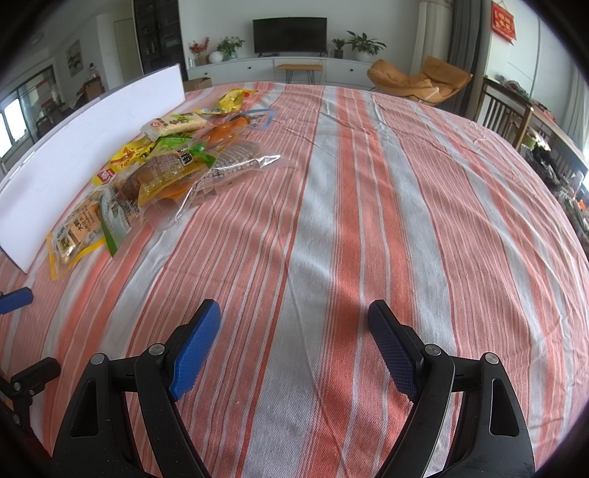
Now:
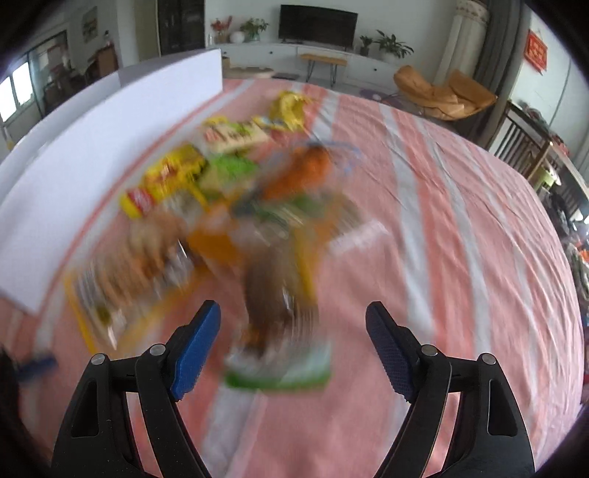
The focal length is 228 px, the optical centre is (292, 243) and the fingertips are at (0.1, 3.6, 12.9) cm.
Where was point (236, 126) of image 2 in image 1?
[178, 116]
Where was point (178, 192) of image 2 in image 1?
[131, 166]
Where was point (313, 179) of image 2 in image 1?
[221, 134]
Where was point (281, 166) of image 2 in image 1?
[203, 133]
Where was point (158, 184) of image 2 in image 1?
[119, 164]
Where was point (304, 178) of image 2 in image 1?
[214, 135]
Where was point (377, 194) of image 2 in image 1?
[292, 141]
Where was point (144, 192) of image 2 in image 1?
[109, 171]
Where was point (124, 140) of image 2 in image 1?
[100, 143]
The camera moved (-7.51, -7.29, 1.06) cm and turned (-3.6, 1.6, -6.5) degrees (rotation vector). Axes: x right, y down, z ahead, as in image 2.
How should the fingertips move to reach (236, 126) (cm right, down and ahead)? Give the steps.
In image 1: (178, 116)
Lens distortion: too large to triangulate
Estimated depth ≈ 20.4 cm
Right of the camera ≈ -5.7 cm
Down from the camera ≈ -11.8 cm
Offset = (right, down, depth) - fingertips = (-5.7, -11.8, 20.4) - (0.1, 3.6, 12.9) = (-5.8, -15.4, 7.5) cm
Between the fingers? no
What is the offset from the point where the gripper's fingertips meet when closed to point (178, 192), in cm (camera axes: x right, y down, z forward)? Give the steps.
In image 1: (131, 166)
Lens distortion: too large to triangulate
Estimated depth ≈ 17.0 cm
Right of the camera ≈ -9.5 cm
Down from the camera ≈ -4.3 cm
Offset = (right, down, depth) - fingertips = (-9.5, -4.3, 17.0) - (0.1, 3.6, 12.9) = (-9.6, -7.9, 4.1) cm
Between the fingers? no
